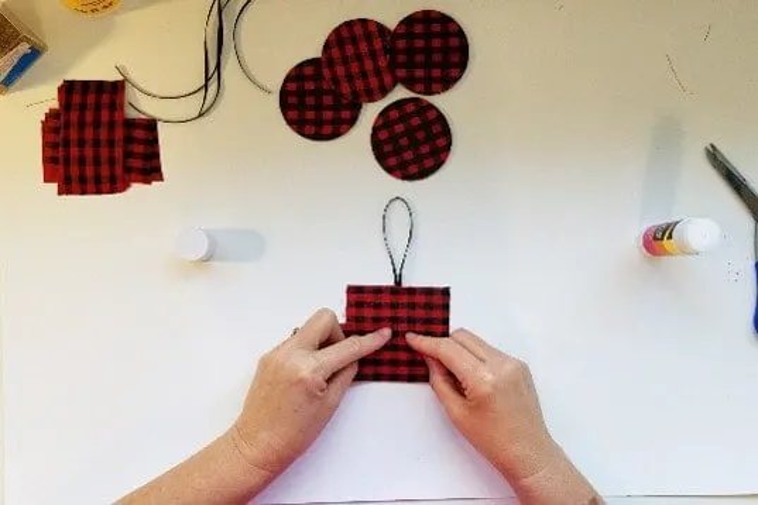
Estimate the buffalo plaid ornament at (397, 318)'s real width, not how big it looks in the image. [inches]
around 3.7 inches
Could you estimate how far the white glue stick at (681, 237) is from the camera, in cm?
around 101.8 centimetres
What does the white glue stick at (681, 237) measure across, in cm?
around 3.0 centimetres
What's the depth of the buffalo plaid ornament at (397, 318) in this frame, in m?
around 1.076 metres
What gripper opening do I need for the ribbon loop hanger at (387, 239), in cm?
around 2.6 centimetres
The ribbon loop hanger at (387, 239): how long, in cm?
around 8.2 centimetres
